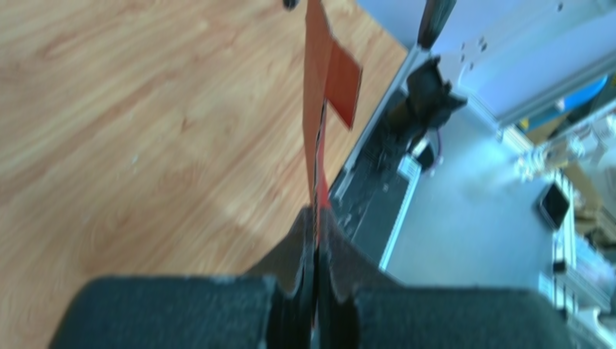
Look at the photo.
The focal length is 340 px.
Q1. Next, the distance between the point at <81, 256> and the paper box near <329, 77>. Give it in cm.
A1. 32.5

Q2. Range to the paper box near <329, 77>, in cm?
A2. 10.8

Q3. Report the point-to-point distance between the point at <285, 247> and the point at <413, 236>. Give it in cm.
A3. 47.2

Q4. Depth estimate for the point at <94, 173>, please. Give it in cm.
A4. 35.2

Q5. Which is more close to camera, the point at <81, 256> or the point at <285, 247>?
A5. point at <285, 247>

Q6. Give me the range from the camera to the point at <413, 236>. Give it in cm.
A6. 52.8

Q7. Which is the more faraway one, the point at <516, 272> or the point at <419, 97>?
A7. point at <516, 272>

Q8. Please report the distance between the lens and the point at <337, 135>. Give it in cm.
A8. 54.1

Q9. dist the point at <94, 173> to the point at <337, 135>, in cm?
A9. 33.6

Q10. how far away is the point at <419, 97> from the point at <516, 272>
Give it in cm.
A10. 39.7

